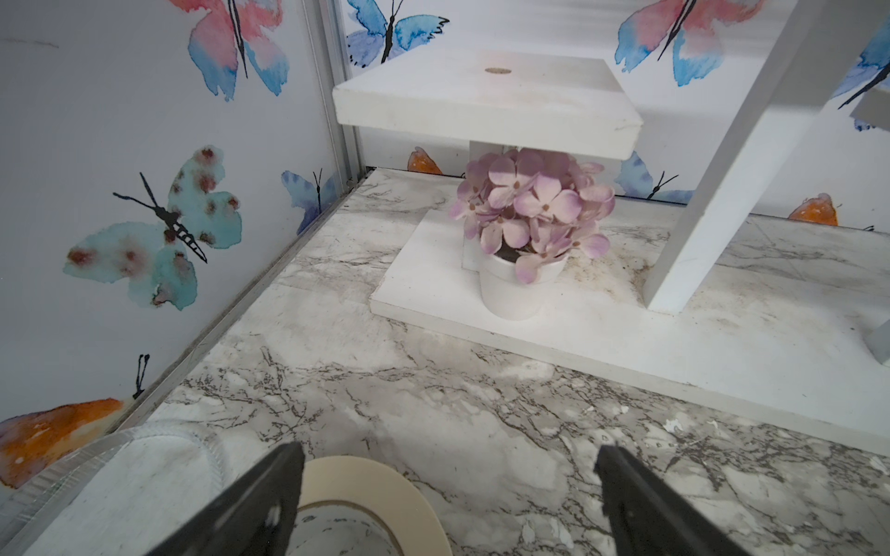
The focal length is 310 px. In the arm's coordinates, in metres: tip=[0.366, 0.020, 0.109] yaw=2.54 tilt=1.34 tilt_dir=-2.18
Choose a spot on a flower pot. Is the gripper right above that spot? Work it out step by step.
Flower pot: at (514, 300)
Spot straight below the gripper: (445, 527)
Gap right in the picture ≈ 0.049 m
Gap up in the picture ≈ 0.125 m
Picture right, in the arm's axes = (cos(yaw), sin(yaw)) = (cos(2.54), sin(2.54)) = (-0.824, 0.566)
Picture up, in the arm's axes = (-sin(yaw), cos(yaw)) = (-0.566, -0.824)
Move = gap right × picture right + gap up × picture up = 0.049 × (-0.824, 0.566) + 0.125 × (-0.566, -0.824) = (-0.111, -0.075) m
Goal = tip + move = (0.366, 0.020) + (-0.111, -0.075) = (0.255, -0.055) m
Length of the move = √((-0.111)² + (-0.075)²) = 0.134 m
Lined up (within 0.02 m)? 0.134 ≥ 0.02, so no
